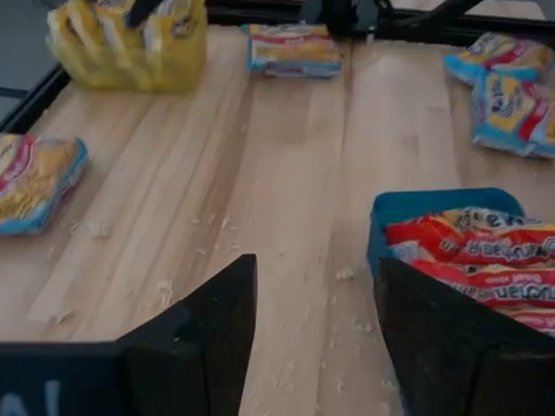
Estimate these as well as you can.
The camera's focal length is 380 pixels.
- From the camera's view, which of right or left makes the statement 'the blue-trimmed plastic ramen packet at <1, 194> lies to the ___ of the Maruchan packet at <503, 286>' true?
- Left
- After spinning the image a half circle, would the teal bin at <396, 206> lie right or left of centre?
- Left
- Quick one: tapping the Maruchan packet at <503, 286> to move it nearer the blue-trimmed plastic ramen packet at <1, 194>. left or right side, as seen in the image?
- Right
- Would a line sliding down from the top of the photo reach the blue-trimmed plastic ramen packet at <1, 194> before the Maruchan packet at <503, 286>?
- Yes
